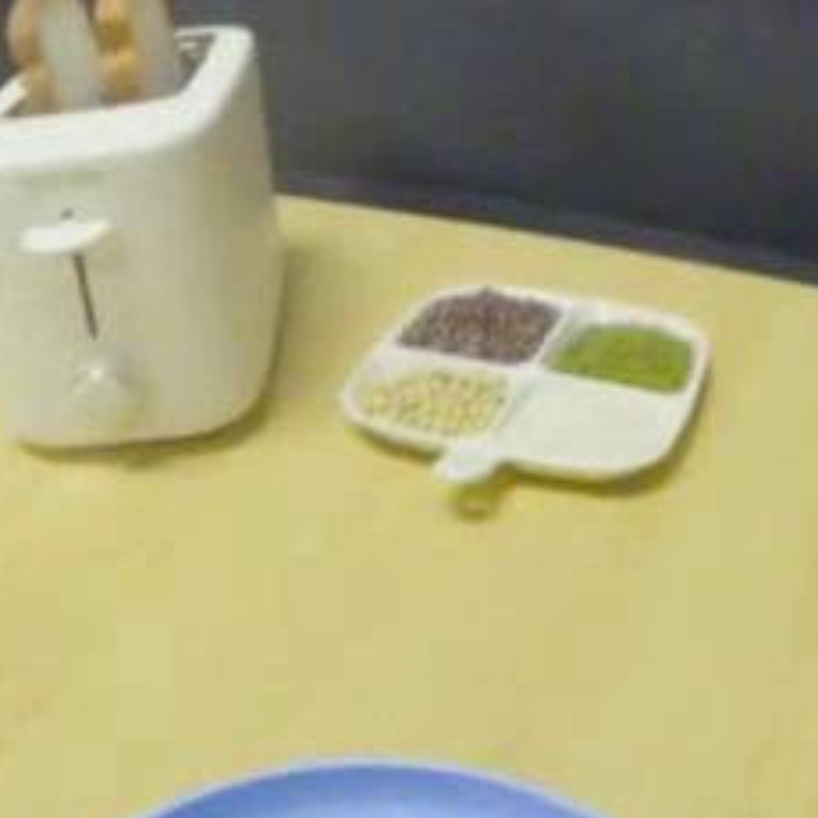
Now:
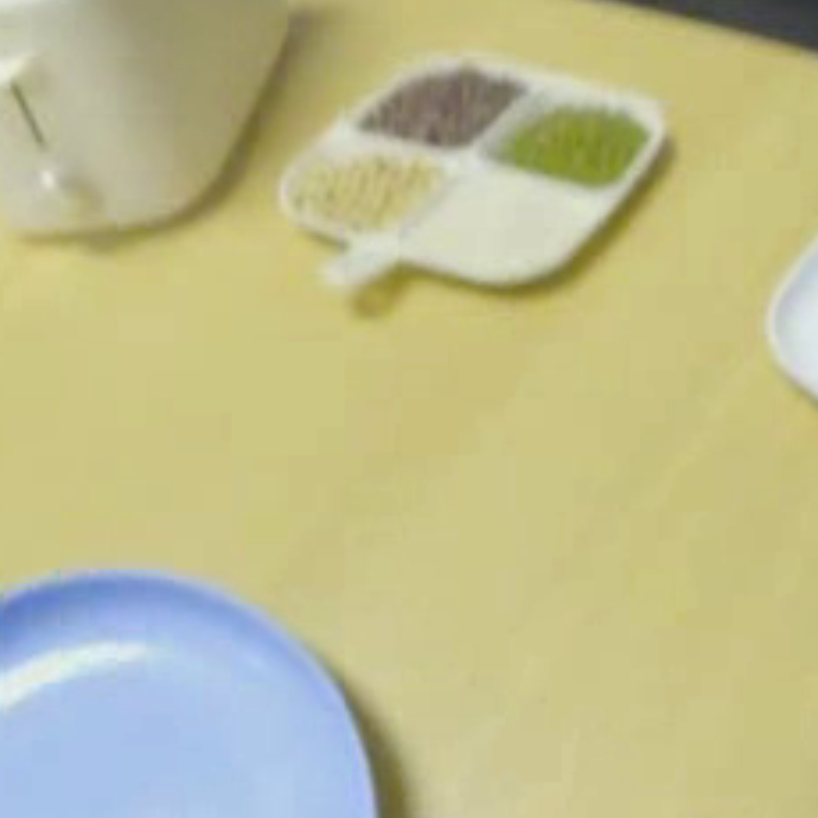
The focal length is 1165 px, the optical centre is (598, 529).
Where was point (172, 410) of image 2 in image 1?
[285, 609]
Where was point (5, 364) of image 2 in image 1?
[54, 571]
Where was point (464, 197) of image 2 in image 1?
[542, 402]
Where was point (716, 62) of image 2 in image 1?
[710, 289]
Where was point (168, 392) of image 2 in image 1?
[274, 592]
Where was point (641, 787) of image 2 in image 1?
out of view
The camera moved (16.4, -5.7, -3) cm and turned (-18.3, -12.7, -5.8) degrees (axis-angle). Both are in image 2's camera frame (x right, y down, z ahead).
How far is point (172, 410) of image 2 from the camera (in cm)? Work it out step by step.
Match in image 1: (285, 609)
Lens distortion: too large to triangulate
Depth by eye ≈ 47.3 cm
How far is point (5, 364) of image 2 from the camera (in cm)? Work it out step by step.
Match in image 1: (54, 571)
Lens distortion: too large to triangulate
Depth by eye ≈ 49.8 cm
